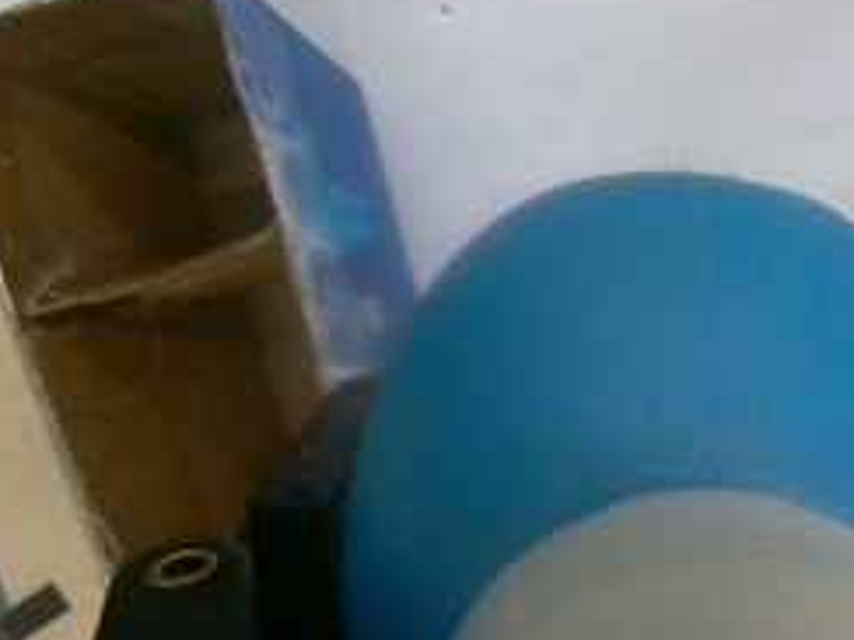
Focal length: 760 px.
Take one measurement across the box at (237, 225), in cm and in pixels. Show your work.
Real size ≈ 16.9 cm
Opposite edges: (9, 314), (378, 171)
Size in the image = sqrt((378 - 9)^2 + (314 - 171)^2) = 396 px
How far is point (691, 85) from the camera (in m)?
0.394
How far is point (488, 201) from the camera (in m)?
0.406
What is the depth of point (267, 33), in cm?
27.3
